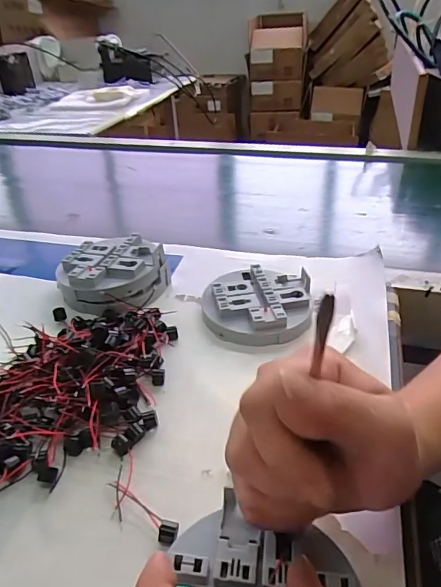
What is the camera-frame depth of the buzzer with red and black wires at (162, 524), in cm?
27.4
